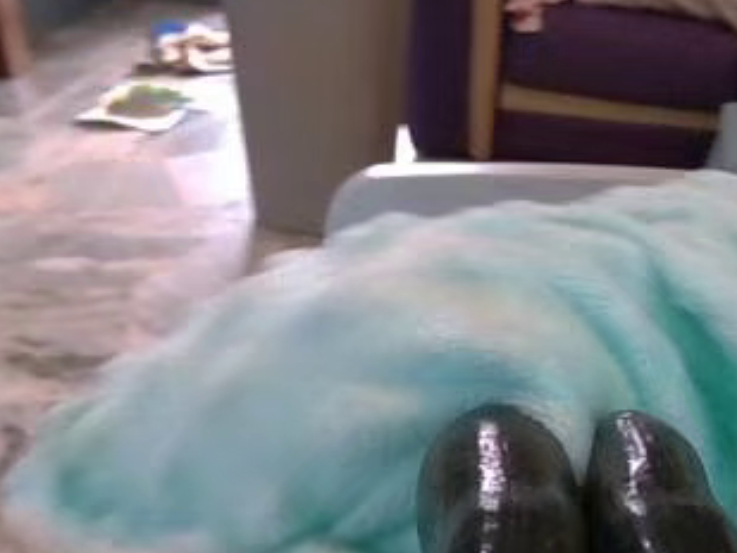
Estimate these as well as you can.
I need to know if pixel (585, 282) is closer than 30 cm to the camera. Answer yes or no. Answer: Yes.
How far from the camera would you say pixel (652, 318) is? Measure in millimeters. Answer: About 123 mm.
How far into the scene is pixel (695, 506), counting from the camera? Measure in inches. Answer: About 3 in.
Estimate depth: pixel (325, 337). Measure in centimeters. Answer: About 13 cm.
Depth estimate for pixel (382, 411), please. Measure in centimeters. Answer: About 11 cm.
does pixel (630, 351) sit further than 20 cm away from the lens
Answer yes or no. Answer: No.
